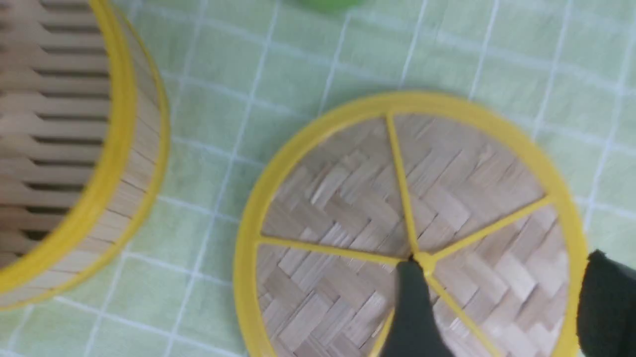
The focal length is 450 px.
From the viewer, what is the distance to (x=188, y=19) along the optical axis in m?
0.300

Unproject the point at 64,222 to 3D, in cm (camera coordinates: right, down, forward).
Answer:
(-13.4, 1.8, 23.1)

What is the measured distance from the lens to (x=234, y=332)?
28.0 centimetres

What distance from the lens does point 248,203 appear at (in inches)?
10.61

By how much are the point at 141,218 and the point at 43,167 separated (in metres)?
0.062

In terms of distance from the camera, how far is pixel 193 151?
0.963ft

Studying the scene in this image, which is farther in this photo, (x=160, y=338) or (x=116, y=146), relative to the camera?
(x=160, y=338)

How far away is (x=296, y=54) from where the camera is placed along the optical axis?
298mm

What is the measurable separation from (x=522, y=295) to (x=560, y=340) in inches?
1.26

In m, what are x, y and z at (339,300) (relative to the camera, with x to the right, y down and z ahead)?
(0.007, 0.066, 0.261)

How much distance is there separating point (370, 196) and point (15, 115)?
21.9 cm

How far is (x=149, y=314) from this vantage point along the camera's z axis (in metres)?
0.282

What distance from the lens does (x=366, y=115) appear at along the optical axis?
0.272 m

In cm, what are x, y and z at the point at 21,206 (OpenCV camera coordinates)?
(-17.9, 1.2, 26.4)

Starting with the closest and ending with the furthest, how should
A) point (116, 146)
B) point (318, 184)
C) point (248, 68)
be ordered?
point (116, 146) → point (318, 184) → point (248, 68)

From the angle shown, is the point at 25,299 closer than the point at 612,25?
Yes

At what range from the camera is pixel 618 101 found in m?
0.292

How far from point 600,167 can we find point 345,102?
0.168 metres

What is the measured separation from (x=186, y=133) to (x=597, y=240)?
270 millimetres

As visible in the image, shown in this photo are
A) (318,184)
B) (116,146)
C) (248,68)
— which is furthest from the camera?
(248,68)

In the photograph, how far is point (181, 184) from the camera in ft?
0.956

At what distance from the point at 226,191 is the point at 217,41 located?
0.100m

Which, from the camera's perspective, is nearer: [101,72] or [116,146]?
[116,146]
